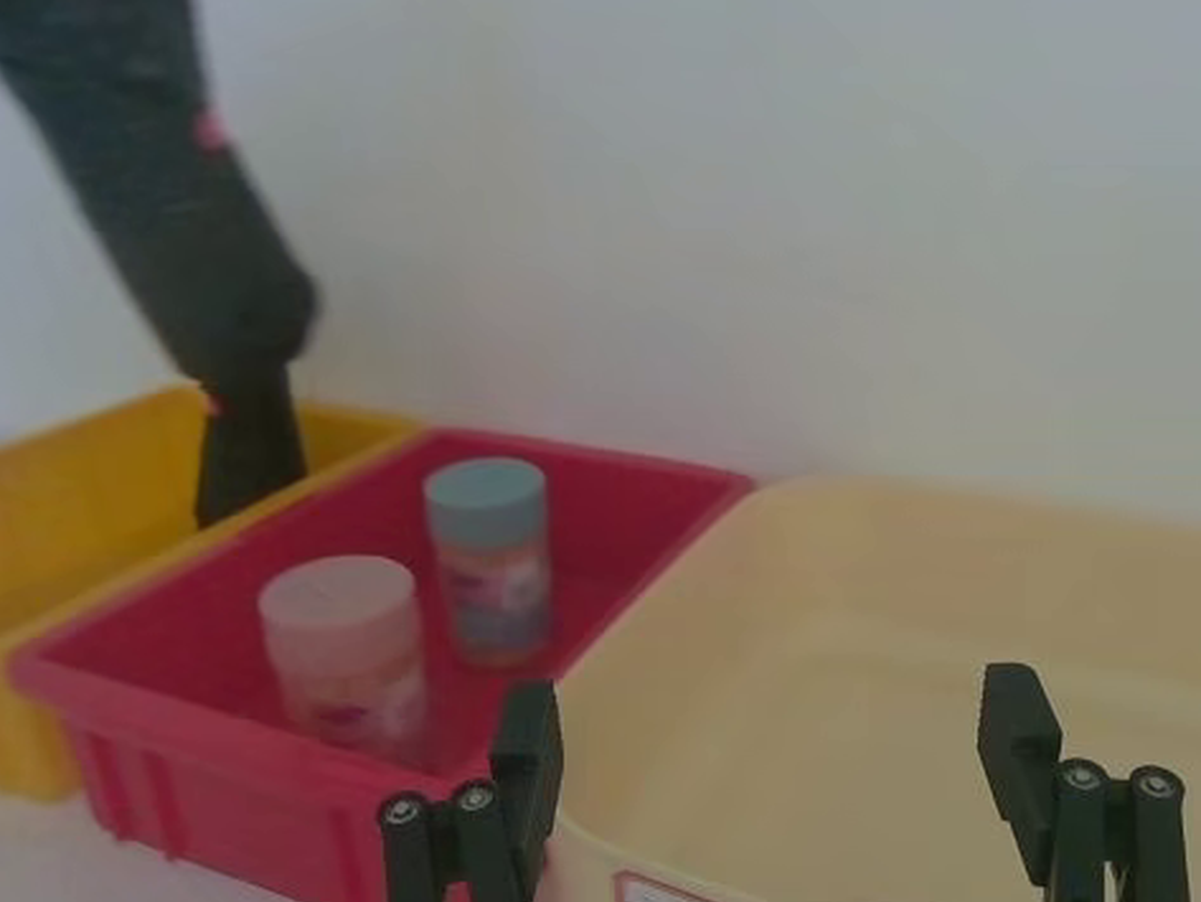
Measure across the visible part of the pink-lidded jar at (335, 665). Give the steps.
True size ~ 4.4 cm
Edge pixels: (278, 670), (419, 658)
Size in pixels = sqrt((419 - 278)**2 + (670 - 658)**2) = 142 px
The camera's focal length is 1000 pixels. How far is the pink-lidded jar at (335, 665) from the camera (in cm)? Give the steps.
Depth = focal length * true size / size in pixels = 1000 * 4.4 / 142 = 31.0 cm
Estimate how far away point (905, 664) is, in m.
0.428
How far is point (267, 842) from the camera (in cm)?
30.4
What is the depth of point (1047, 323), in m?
0.385
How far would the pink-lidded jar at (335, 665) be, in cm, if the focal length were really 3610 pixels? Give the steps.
Depth = focal length * true size / size in pixels = 3610 * 4.4 / 142 = 111.9 cm
